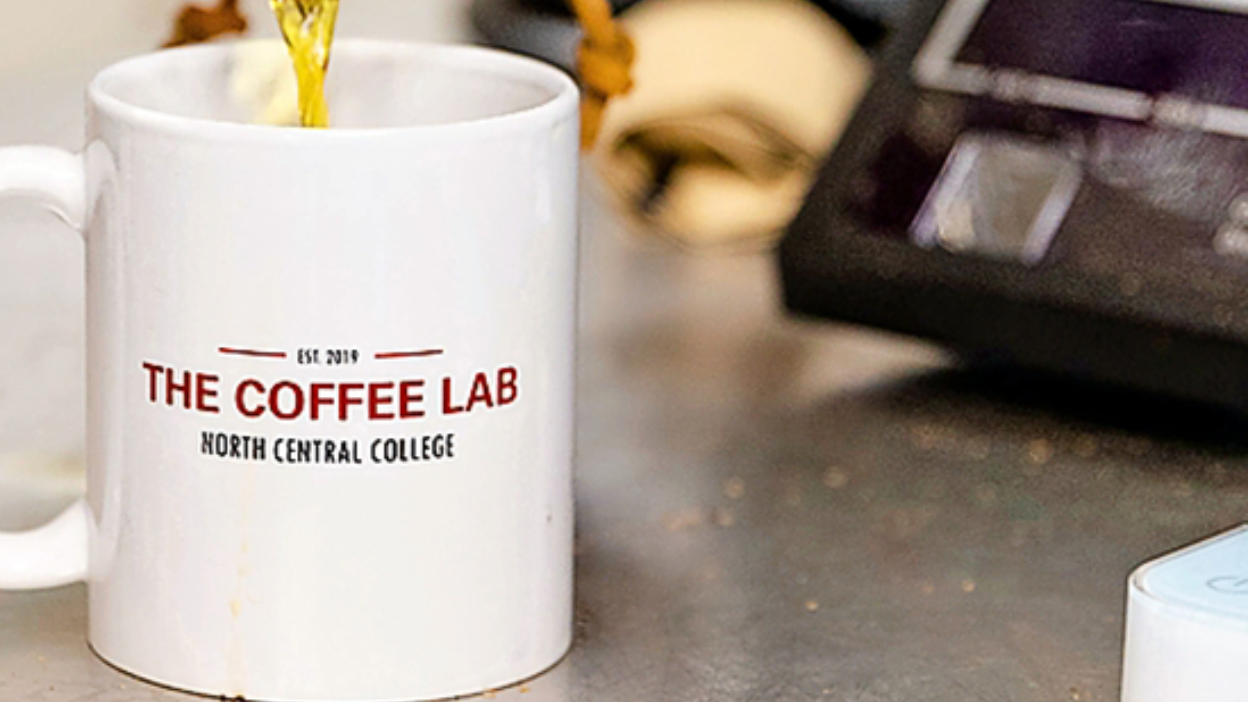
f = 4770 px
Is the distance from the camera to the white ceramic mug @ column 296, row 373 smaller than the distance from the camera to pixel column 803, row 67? Yep
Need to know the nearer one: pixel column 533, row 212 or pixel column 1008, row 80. Pixel column 533, row 212
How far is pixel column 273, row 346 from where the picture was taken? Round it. 77 centimeters
